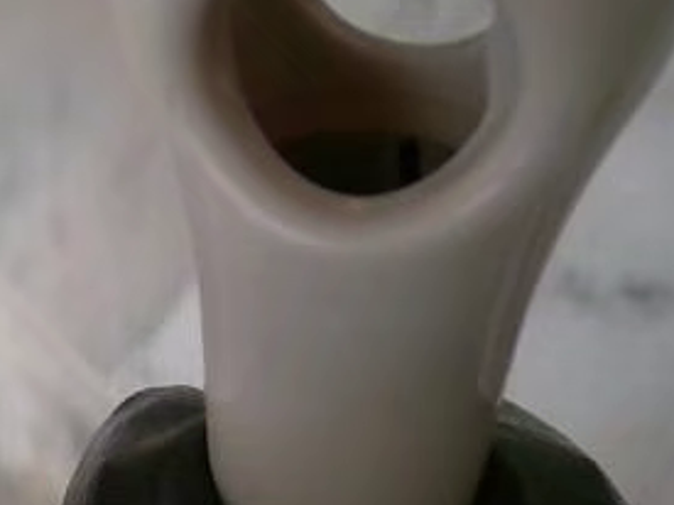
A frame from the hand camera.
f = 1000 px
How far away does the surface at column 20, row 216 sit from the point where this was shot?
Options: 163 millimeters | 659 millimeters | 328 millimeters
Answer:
659 millimeters
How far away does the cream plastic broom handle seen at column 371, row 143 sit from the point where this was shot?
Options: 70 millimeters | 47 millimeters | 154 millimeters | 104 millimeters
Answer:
70 millimeters
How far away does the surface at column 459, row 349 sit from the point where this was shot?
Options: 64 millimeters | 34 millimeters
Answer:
64 millimeters
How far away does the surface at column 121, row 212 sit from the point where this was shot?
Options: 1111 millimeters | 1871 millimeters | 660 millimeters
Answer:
660 millimeters
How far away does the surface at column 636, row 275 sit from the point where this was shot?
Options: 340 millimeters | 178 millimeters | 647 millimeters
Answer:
647 millimeters
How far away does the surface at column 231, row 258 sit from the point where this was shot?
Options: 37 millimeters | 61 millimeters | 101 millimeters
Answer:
61 millimeters
